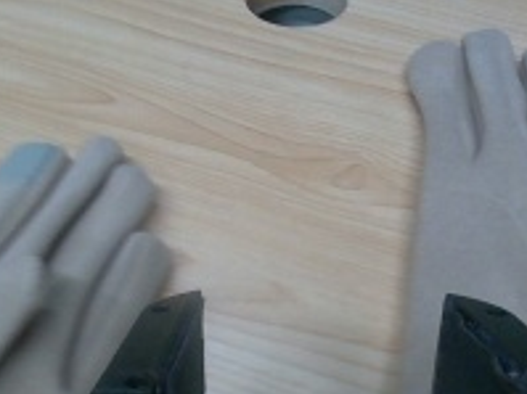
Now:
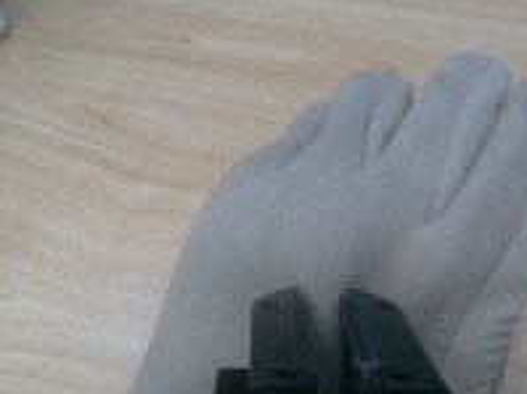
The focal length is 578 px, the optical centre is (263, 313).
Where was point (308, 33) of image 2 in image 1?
[43, 54]
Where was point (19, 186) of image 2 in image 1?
out of view
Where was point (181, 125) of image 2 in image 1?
out of view
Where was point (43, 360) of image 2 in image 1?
out of view
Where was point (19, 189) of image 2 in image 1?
out of view
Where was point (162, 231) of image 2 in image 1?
out of view
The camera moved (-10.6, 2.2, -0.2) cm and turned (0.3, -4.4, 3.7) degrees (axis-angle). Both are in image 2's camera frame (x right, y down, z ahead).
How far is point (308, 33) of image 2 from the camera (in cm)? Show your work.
Same point in image 1: (43, 54)
Lens distortion: small
Corrected for the turn = (43, 54) rotated by (-0.3, 4.4, -3.7) degrees = (77, 77)
Disparity in x = 77 − 308 = -231 px
Pixels from centre = 77 − 263 = -186 px
Depth = (focal length × move right − pixels from centre × move ahead) ÷ disparity = (578 × (-10.6) − (-186) × (-0.2)) ÷ (-231) = (-6126.8 − 37.2) ÷ (-231) = -6164 ÷ (-231) = 26.7 cm
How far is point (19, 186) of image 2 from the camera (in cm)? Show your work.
Same point in image 1: out of view, so can't triangulate
Depth ≈ 22.8 cm
